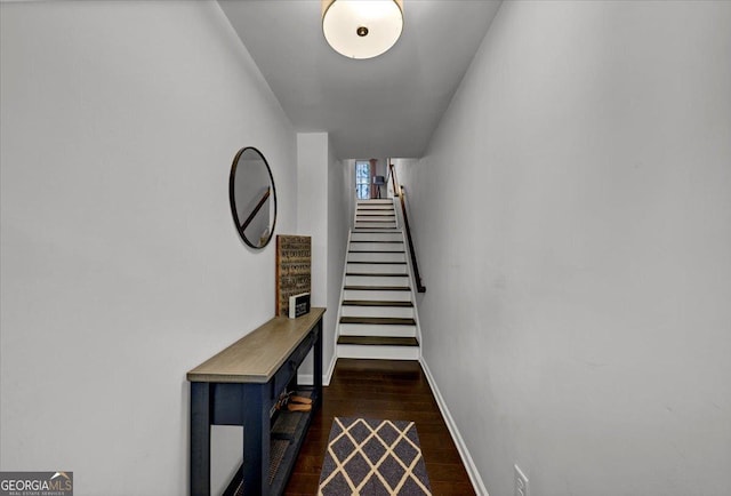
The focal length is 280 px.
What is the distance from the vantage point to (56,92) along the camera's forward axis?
2.04 ft

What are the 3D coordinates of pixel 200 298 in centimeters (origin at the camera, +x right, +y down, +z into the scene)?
(-68, 21, 114)

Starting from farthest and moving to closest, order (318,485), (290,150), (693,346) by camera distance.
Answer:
(290,150) > (318,485) > (693,346)

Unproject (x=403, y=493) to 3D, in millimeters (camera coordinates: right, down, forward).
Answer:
(204, 1307, 1478)

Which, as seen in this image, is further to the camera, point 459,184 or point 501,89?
point 459,184

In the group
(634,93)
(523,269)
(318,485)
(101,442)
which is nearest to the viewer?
(634,93)

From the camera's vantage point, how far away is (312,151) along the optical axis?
268 centimetres

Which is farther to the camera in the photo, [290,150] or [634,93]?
[290,150]

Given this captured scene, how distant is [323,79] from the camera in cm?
180

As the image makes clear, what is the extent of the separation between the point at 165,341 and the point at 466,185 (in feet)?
5.51

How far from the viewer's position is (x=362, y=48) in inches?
44.9

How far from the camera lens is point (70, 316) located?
0.64 metres

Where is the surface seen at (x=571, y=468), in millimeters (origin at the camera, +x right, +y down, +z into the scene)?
(594, 633, 797)

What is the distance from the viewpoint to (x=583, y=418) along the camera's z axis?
0.75m

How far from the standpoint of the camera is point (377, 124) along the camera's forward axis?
246cm

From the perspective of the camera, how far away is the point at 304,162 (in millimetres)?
2676

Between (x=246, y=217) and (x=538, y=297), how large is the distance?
4.80 ft

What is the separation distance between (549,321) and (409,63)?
155 cm

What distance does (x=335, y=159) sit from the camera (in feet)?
10.5

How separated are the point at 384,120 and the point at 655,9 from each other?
6.49ft

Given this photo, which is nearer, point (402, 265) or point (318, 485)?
point (318, 485)

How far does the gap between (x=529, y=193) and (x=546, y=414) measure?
2.48 ft

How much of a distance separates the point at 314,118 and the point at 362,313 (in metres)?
2.35
